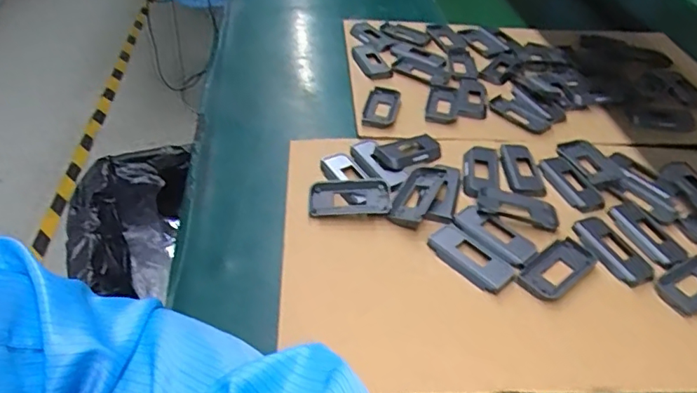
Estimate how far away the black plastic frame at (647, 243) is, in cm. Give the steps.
Endpoints: (616, 206), (677, 263)
True size ≈ 7.6 cm
Size in the image = √((677 − 616)² + (263 − 206)²) = 83 px
Focal length ≈ 520 px
Distance from the camera = focal length × true size / size in the image = 520 × 7.6 / 83 = 47.6 cm
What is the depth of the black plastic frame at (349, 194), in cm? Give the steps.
Endpoints: (308, 200), (390, 197)
True size ≈ 7.6 cm
Size in the image = √((390 − 308)² + (200 − 197)²) = 82 px
Distance from the camera = focal length × true size / size in the image = 520 × 7.6 / 82 = 48.2 cm
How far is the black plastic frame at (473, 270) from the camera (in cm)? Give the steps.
Endpoints: (433, 233), (507, 284)
True size ≈ 7.6 cm
Size in the image = √((507 − 433)² + (284 − 233)²) = 90 px
Distance from the camera = focal length × true size / size in the image = 520 × 7.6 / 90 = 43.9 cm
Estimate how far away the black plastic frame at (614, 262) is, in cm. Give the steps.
Endpoints: (578, 221), (645, 282)
True size ≈ 7.9 cm
Size in the image = √((645 − 578)² + (282 − 221)²) = 91 px
Distance from the camera = focal length × true size / size in the image = 520 × 7.9 / 91 = 45.1 cm
